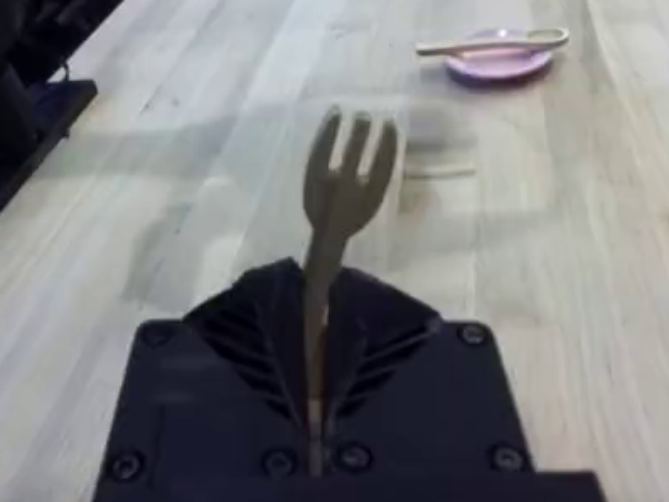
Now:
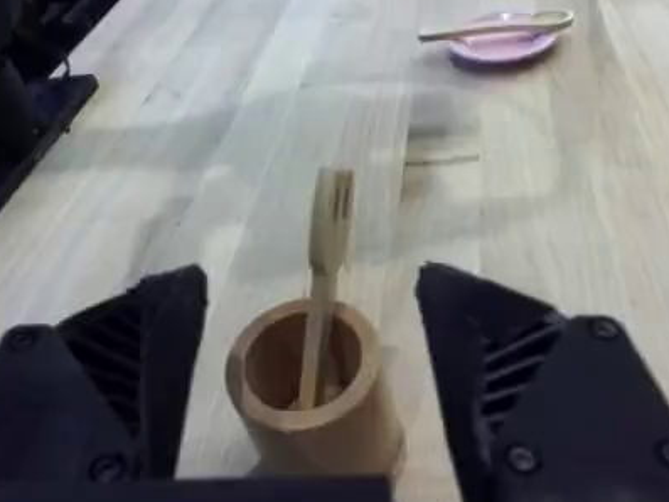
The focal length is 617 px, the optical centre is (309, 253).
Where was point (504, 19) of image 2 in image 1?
[501, 36]
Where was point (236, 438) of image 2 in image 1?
hidden
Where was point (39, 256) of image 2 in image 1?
[38, 262]
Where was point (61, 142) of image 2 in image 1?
[60, 147]
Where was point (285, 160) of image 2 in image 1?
[284, 171]
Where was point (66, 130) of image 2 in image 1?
[65, 135]
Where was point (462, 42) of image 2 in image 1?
[459, 58]
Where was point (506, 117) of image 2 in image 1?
[502, 133]
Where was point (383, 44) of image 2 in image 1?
[381, 57]
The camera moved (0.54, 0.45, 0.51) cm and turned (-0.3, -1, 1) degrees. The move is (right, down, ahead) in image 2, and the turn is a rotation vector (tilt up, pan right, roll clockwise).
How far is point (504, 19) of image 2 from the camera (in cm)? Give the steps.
In image 1: (501, 36)
Lens distortion: small
Without the rotation = (501, 36) rotated by (0.3, 1, -1) degrees = (509, 28)
Parallax in y = 28 - 19 = 9 px, too small to triangulate
Depth ≈ 47.5 cm
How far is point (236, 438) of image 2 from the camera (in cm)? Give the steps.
In image 1: hidden, so can't triangulate
Depth ≈ 27.0 cm
